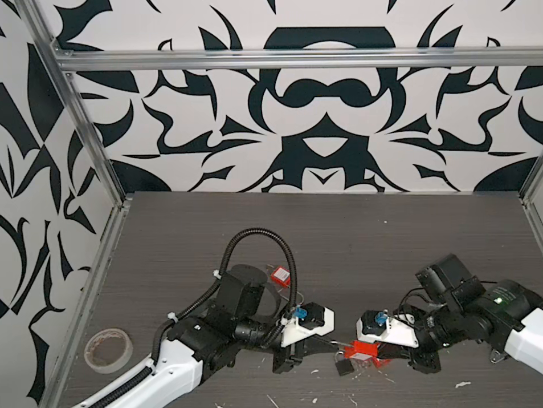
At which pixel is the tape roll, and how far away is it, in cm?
(128, 347), 92.7 cm
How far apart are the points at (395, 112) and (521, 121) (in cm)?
33.1
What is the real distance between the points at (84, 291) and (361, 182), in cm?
79.9
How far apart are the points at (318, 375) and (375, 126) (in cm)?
64.1
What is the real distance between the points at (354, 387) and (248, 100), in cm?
71.4
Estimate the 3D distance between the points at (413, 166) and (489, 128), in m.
0.217
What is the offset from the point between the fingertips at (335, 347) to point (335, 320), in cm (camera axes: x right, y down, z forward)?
-0.7, -6.1, -8.9
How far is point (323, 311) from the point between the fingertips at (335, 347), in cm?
12.4
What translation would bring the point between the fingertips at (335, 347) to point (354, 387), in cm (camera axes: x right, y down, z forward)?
5.0, 12.3, 16.3
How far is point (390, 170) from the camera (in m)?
1.248
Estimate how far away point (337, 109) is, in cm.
108.7
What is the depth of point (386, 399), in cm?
87.9
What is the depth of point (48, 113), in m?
1.010
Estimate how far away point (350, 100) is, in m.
1.053
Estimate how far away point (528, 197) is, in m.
1.275
